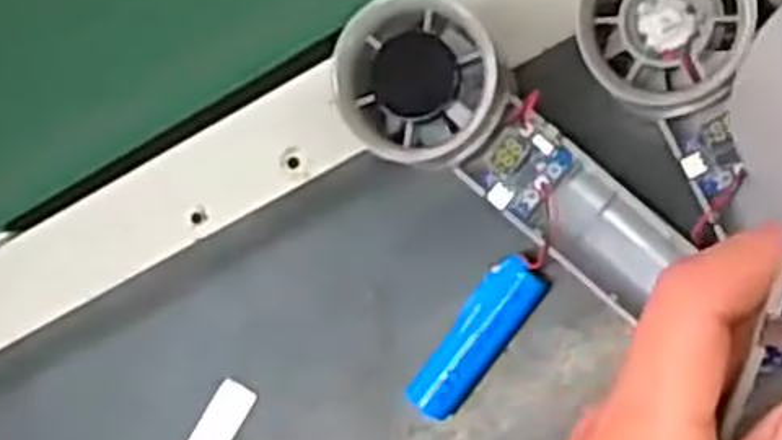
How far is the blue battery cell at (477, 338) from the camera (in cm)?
42.4
